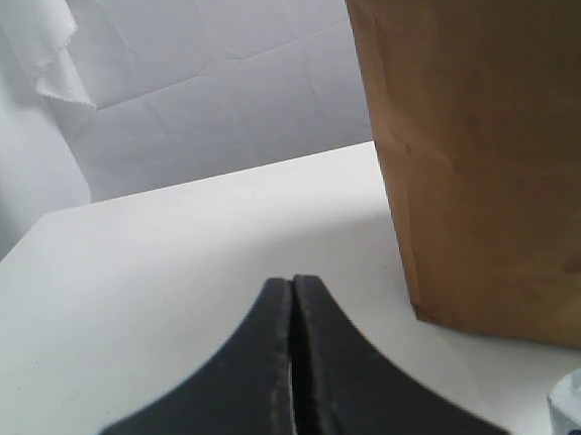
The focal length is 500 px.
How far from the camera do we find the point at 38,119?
777mm

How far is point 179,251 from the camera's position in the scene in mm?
534

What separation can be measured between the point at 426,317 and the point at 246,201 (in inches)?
11.28

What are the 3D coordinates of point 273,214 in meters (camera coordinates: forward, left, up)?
(0.546, 0.019, 0.003)

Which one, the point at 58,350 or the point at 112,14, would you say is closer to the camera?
the point at 58,350

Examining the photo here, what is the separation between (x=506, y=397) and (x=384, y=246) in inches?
6.82

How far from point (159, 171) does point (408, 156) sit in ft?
2.161

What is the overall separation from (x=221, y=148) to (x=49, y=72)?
0.283 meters

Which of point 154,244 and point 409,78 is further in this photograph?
point 154,244

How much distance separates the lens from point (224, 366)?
0.077 meters

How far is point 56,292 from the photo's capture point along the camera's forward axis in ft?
1.731

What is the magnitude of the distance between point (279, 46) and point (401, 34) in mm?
559

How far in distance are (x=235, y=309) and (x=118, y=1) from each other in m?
0.536

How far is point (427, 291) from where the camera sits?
342mm

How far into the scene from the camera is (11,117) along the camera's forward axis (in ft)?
2.409

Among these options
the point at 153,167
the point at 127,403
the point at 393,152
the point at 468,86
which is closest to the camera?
the point at 468,86

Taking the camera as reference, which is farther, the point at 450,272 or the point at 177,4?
the point at 177,4

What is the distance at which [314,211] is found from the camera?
531 millimetres

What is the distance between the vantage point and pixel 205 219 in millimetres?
578

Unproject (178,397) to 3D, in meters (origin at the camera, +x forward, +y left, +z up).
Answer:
(0.067, 0.015, -0.024)

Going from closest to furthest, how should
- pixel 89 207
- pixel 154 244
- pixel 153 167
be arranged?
pixel 154 244 → pixel 89 207 → pixel 153 167

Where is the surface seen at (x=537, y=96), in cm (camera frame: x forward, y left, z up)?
(22.4, -11.1, 5.5)

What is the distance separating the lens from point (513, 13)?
207 mm
